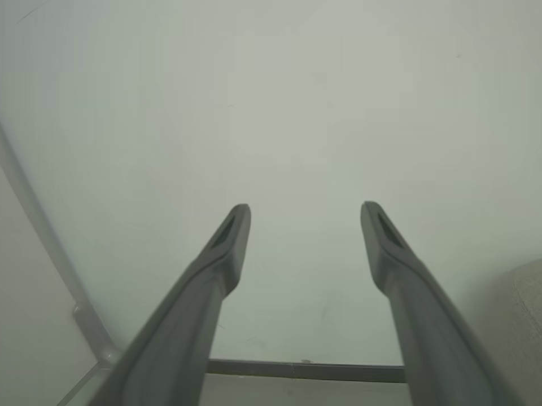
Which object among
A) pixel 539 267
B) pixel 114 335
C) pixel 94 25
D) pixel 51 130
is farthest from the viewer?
pixel 114 335

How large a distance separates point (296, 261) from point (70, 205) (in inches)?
19.84

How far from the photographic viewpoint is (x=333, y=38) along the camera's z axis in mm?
354

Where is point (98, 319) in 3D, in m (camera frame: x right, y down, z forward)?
(-0.444, 0.301, 0.742)

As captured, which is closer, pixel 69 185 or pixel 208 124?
pixel 208 124

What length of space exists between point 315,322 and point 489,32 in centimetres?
54.1

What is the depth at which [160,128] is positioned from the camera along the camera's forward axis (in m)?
0.487

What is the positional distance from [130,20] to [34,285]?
1.911 ft

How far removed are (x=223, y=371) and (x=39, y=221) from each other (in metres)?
0.554

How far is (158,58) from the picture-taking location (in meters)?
0.438

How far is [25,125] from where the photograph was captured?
574mm

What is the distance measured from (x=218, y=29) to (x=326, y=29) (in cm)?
15.3

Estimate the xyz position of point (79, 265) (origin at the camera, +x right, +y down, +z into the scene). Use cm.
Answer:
(-45.9, 15.1, 69.6)

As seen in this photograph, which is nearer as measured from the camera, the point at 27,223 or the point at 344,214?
the point at 344,214

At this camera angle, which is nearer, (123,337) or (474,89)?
(474,89)

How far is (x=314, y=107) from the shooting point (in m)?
0.396

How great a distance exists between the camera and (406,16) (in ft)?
1.051

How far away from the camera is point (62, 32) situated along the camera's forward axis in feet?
1.536

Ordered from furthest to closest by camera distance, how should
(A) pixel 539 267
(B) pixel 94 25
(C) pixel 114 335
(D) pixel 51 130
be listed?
1. (C) pixel 114 335
2. (D) pixel 51 130
3. (B) pixel 94 25
4. (A) pixel 539 267

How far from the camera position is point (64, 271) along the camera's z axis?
685mm

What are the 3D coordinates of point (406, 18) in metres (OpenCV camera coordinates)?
(0.164, -0.224, 0.321)

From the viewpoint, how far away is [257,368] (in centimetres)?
66.3

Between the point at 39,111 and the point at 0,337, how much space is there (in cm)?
45.1
